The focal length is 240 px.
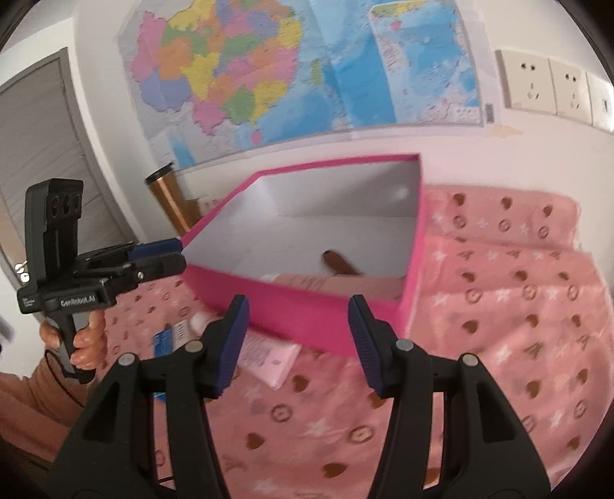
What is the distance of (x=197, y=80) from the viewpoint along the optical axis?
15.99 inches

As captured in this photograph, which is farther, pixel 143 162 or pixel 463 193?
pixel 143 162

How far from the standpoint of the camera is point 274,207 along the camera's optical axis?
1.547ft

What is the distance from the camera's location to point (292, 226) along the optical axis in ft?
1.43

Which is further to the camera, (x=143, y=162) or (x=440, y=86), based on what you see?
(x=143, y=162)

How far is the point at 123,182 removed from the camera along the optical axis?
1050 millimetres

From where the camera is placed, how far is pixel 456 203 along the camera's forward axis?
0.28 metres

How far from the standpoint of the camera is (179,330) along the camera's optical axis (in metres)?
0.27

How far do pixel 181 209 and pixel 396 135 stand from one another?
51.3cm

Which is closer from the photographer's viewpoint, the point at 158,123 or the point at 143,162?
the point at 158,123

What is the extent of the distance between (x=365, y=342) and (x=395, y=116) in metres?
0.32

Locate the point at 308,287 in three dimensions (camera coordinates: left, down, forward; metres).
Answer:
(-0.009, 0.041, 0.207)

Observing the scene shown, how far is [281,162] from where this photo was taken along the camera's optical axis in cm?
44.9

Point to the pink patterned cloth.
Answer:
(499, 326)

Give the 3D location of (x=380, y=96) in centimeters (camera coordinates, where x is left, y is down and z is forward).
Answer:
(-11.7, -20.7, 27.7)

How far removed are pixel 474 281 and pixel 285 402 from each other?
243mm

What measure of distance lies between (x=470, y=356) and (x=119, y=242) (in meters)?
1.64

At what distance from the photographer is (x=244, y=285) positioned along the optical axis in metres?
0.20

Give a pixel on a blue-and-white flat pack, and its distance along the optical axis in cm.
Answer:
(167, 338), 26.4 cm
